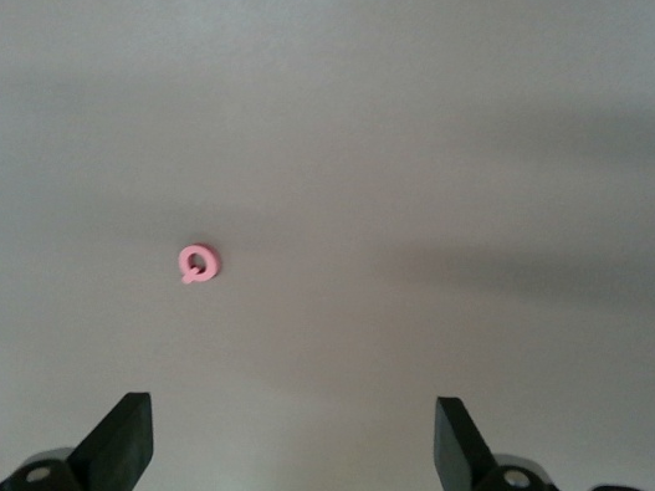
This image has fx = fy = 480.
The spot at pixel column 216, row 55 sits 334 mm from the camera.
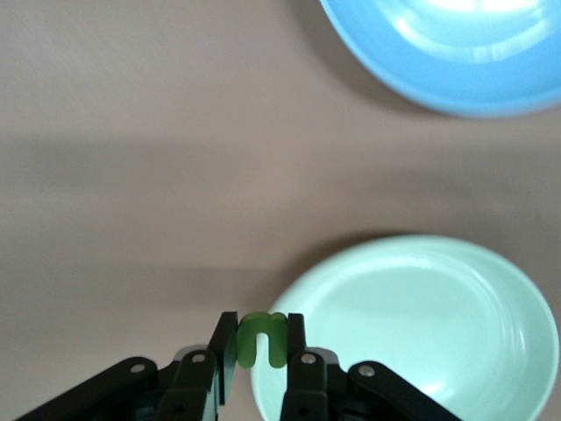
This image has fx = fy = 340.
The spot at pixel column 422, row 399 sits 96 mm from the camera.
